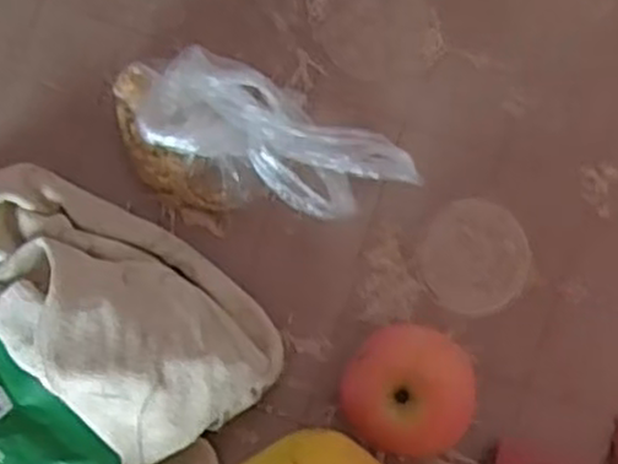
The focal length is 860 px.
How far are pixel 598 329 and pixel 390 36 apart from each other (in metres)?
0.22

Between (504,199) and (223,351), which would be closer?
(223,351)

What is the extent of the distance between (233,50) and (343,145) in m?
0.12

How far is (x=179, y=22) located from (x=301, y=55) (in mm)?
77

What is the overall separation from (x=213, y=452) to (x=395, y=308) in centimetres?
13.6

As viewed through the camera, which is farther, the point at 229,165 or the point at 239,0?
the point at 239,0

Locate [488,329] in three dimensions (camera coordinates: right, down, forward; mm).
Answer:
(108, 58, 509)

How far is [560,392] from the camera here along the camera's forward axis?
1.648ft

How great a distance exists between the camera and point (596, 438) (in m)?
0.49

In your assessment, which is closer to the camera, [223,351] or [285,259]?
[223,351]

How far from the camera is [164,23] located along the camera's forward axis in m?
0.55

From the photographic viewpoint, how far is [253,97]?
19.15 inches

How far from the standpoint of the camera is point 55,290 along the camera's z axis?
1.456ft

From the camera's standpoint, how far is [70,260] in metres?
0.46

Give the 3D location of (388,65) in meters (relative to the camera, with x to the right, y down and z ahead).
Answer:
(0.049, -0.100, 0.534)

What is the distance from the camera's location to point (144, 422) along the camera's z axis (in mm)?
458

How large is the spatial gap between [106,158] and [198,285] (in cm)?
10.1

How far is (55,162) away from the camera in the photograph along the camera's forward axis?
1.733 ft

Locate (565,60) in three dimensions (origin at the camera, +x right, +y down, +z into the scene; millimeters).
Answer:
(159, -105, 535)

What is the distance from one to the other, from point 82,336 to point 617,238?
0.32 metres

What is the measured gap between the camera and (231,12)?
0.55 m
